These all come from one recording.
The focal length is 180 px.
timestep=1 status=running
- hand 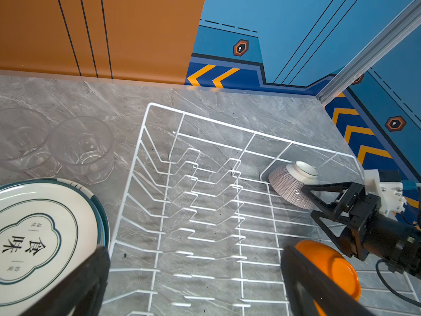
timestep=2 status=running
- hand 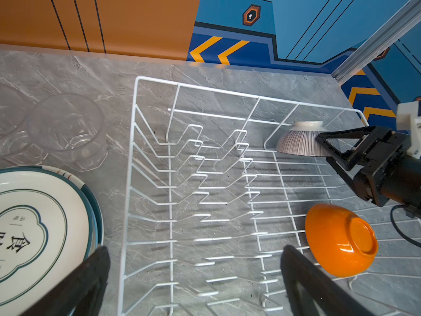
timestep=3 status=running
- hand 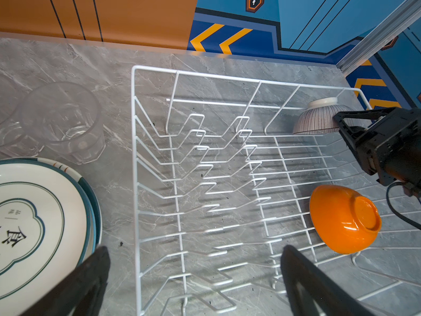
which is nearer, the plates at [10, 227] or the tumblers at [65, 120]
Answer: The plates.
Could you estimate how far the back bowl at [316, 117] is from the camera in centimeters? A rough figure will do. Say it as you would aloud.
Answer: Thirty-three centimetres.
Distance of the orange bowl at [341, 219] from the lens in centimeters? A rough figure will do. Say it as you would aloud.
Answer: Thirty-one centimetres.
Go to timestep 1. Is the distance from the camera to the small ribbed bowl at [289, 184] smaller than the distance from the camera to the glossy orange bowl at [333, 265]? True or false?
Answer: False.
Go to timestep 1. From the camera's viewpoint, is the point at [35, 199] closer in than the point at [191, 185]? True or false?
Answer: True.
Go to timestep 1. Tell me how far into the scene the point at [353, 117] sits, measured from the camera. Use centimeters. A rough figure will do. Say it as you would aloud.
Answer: Sixty-nine centimetres.
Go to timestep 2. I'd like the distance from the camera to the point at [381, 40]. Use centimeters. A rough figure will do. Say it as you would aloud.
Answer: Fifty-eight centimetres.
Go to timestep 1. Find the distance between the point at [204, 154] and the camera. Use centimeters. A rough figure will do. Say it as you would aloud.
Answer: Forty-two centimetres.
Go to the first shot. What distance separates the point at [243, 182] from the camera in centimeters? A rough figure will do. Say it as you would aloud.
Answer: Forty-two centimetres.
